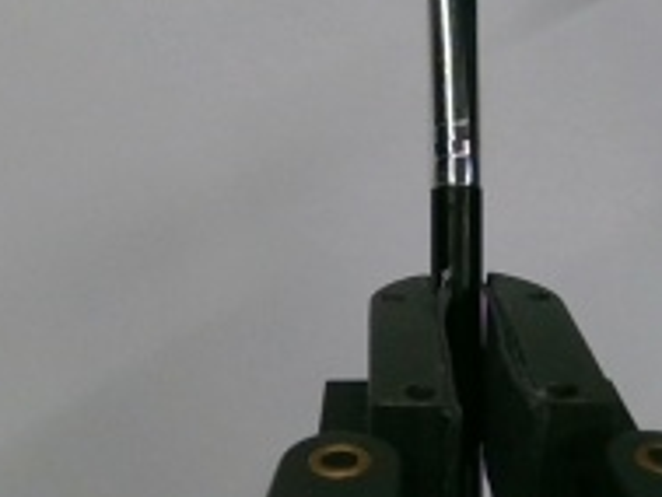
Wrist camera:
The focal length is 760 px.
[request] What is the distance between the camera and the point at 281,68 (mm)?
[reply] Depth: 264 mm.
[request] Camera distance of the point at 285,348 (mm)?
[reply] Close to 202 mm.
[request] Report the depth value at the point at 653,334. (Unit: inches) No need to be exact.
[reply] Roughly 8 in from the viewpoint.
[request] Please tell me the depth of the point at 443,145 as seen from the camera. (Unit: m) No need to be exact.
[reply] Approximately 0.09 m.
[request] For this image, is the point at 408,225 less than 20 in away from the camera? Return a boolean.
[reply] true
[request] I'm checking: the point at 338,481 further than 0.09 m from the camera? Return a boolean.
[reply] false
